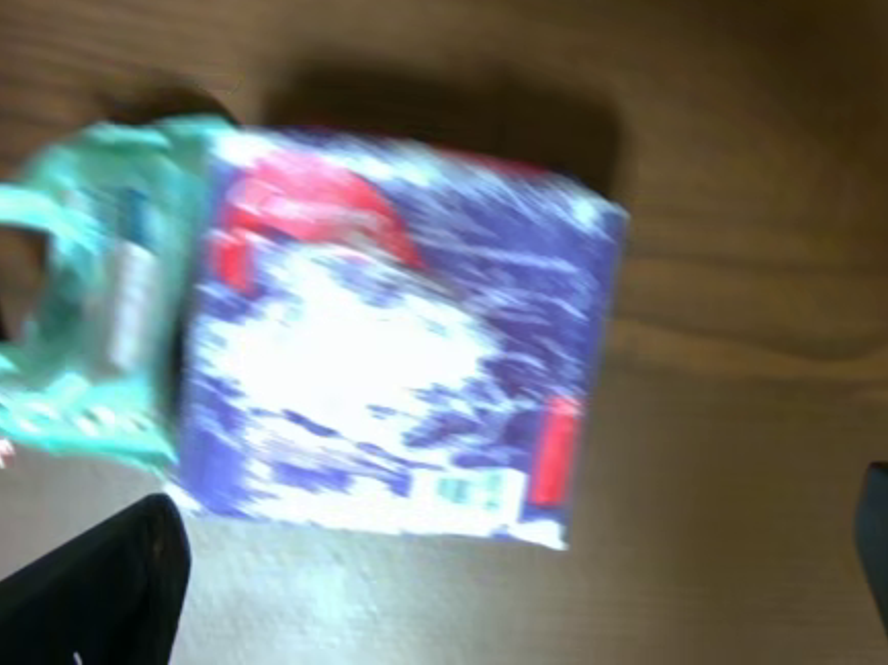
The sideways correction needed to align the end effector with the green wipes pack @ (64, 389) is 5 inches to the left.
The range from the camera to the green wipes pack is 8 inches.
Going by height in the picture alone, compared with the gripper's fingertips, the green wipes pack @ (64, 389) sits higher.
